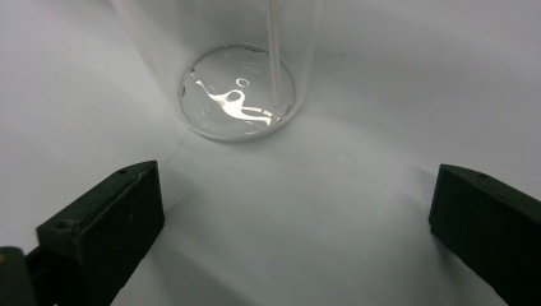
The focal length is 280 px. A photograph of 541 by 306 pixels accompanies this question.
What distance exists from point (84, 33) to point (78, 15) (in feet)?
0.048

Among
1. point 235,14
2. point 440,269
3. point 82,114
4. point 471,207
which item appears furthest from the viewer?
point 235,14

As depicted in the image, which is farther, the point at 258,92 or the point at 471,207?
the point at 258,92

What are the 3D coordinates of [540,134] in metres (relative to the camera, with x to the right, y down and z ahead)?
(0.113, -0.008, 0.116)

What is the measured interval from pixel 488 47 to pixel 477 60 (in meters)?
0.012

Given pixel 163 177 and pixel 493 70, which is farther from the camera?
pixel 493 70

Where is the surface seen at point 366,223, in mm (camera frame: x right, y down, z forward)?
(34, 25, 97)

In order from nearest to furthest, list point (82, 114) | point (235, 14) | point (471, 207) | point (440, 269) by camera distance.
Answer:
1. point (471, 207)
2. point (440, 269)
3. point (82, 114)
4. point (235, 14)

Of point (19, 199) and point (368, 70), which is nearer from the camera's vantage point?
point (19, 199)

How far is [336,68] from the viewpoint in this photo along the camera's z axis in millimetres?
129

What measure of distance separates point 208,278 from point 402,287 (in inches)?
2.44

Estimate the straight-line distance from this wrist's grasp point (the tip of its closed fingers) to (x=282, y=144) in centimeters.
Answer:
1.1

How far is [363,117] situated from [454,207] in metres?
0.052

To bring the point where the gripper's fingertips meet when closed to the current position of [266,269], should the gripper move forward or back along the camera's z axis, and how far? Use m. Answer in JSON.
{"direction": "back", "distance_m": 0.023}

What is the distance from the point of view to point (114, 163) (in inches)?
4.12

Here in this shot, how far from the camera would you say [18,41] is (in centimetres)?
13.1

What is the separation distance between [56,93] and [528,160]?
19.7 centimetres

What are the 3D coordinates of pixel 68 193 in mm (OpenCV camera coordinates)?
(-73, 15, 99)

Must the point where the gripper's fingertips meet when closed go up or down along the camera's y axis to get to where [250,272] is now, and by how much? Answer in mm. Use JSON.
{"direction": "down", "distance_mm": 32}

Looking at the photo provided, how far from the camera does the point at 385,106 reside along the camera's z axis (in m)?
0.120

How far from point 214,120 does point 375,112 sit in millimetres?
68

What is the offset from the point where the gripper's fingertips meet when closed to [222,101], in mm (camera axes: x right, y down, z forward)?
(-29, -28, 6)

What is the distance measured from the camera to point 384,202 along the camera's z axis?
0.330ft

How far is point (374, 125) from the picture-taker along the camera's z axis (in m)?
0.115

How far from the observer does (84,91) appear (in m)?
0.119

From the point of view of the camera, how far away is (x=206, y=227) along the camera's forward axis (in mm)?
95

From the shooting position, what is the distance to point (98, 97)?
11.8 cm
